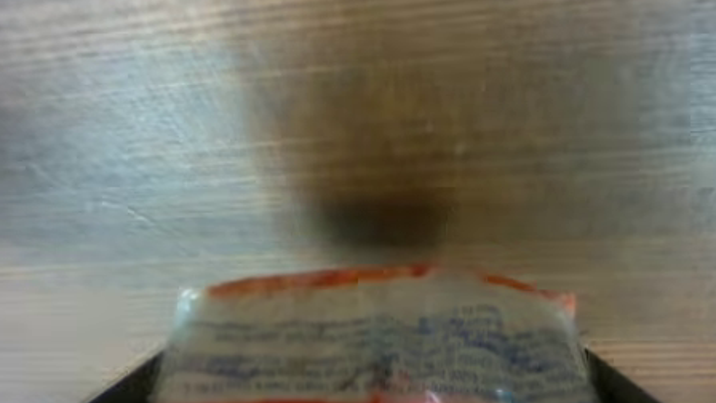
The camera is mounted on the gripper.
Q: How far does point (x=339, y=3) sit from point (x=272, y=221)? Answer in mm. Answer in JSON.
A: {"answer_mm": 59}
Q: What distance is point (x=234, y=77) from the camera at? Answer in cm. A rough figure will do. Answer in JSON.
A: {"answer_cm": 9}
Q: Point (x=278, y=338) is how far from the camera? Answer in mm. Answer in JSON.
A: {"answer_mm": 74}
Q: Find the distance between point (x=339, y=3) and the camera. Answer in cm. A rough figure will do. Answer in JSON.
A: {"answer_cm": 8}
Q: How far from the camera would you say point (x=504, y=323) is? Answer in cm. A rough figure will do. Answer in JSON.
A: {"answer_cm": 8}
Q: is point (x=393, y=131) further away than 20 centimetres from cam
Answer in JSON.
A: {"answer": false}
